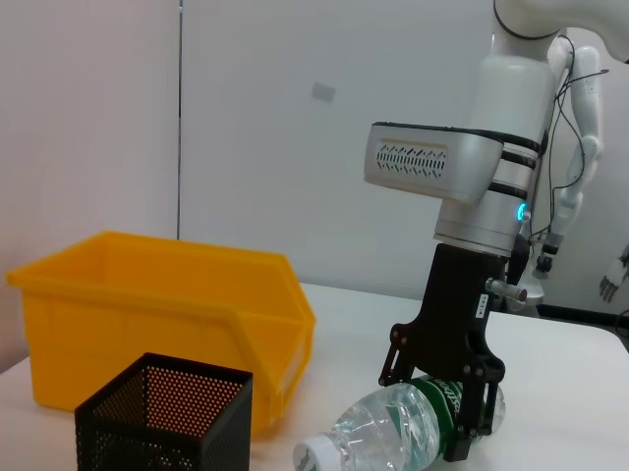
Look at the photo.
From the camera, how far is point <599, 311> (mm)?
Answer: ~2760 mm
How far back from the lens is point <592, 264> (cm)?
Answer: ~271.9 cm
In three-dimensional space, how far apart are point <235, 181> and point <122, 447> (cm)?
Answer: ~57.1 cm
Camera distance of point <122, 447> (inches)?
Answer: ~11.8 in
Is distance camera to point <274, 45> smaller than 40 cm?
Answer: no
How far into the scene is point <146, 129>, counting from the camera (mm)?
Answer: ~756 mm
